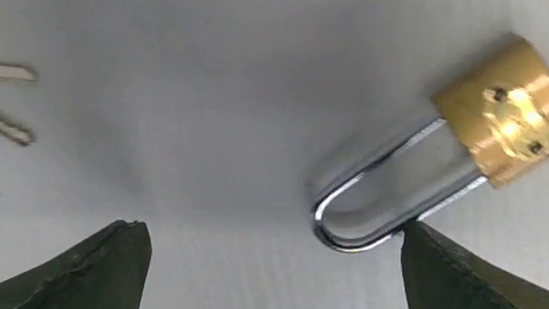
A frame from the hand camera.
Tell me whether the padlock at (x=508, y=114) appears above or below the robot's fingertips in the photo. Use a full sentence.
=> In the photo, the padlock at (x=508, y=114) is above the robot's fingertips.
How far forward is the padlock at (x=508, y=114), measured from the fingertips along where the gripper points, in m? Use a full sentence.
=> Projected onto the approach axis, the distance from the fingertips to the padlock at (x=508, y=114) comes to 0.010 m.
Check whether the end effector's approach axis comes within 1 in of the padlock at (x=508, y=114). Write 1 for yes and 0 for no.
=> 0
